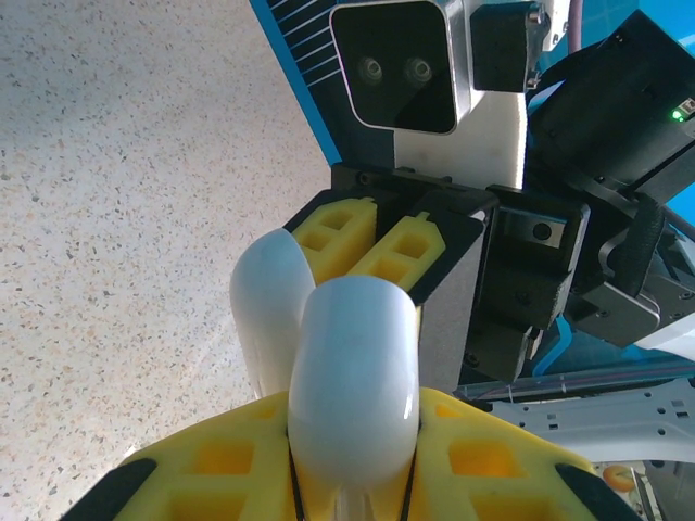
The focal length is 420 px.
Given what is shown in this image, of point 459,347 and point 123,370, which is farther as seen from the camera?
point 123,370

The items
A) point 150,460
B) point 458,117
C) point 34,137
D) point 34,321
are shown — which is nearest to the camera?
point 150,460

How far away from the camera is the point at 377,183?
16.4cm

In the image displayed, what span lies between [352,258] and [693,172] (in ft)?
0.531

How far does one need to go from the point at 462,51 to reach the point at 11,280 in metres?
0.246

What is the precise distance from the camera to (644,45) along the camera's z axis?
0.158 meters

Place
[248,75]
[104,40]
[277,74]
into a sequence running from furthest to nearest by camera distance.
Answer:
[277,74], [248,75], [104,40]

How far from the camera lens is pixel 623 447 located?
399mm

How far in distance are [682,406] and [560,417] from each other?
4.07 inches

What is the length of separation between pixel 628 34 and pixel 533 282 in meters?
0.109

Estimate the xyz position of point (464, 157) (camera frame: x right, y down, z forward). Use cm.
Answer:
(4.4, -3.8, 15.8)

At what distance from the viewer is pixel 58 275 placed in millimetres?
244

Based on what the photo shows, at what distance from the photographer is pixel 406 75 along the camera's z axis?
0.427ft

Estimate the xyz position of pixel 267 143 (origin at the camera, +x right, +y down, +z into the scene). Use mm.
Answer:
(-90, -131, 476)

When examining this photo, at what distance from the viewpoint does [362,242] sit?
0.451ft

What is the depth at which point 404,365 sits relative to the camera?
0.064 metres

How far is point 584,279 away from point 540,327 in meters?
0.087

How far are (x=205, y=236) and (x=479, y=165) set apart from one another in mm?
262

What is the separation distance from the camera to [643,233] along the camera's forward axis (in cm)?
19.8

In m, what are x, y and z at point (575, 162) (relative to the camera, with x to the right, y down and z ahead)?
(0.100, -0.043, 0.185)

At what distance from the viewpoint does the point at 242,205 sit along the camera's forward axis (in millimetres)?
411

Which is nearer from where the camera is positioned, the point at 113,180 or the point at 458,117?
the point at 458,117

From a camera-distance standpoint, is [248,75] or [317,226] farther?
[248,75]
